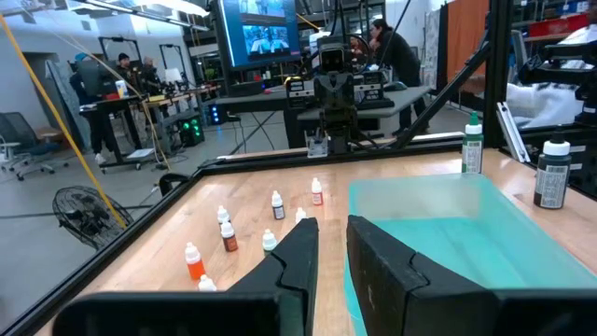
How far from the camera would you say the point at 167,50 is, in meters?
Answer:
4.602 m
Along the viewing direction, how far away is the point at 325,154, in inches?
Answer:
30.5 in
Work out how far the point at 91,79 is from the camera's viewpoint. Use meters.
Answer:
3.481 m
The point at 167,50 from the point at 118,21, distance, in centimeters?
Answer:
74.1 cm
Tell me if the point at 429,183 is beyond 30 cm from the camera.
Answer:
yes
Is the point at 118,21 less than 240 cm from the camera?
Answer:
no
